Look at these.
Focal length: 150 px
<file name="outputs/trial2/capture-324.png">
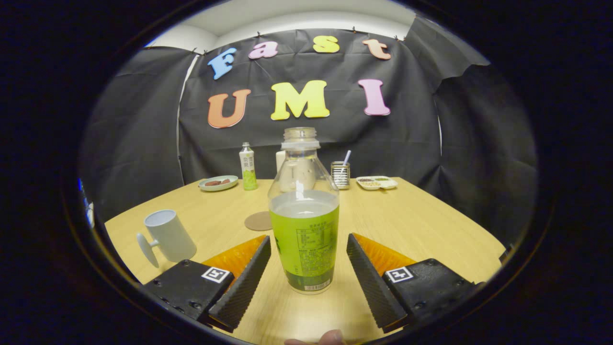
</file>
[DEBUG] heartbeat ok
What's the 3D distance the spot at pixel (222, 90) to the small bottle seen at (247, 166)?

72.3 cm

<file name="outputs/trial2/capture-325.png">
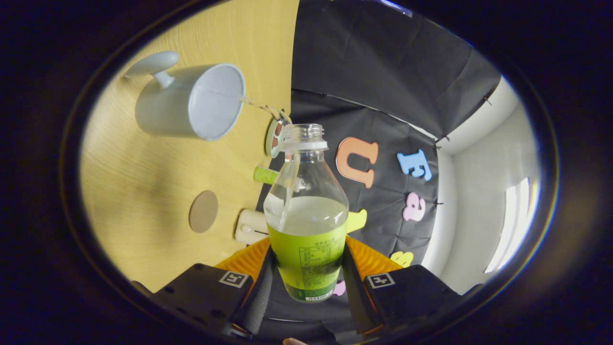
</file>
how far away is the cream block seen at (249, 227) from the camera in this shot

42.5 cm

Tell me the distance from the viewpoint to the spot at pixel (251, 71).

28.9 cm

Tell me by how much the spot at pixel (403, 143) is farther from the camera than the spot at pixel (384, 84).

25.7 cm

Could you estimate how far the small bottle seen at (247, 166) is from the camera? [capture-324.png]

57.2 cm

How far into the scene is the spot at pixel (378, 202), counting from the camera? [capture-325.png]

85.2 cm

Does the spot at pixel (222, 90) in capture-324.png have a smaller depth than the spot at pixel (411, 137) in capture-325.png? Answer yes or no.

yes

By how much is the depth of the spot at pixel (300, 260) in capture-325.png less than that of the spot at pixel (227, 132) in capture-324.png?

69.8 cm

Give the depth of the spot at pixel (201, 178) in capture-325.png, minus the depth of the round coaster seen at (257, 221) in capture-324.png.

-7.4 cm

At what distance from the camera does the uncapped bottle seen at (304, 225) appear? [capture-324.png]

11.1 cm

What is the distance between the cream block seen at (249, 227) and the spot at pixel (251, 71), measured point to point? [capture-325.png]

51.5 cm

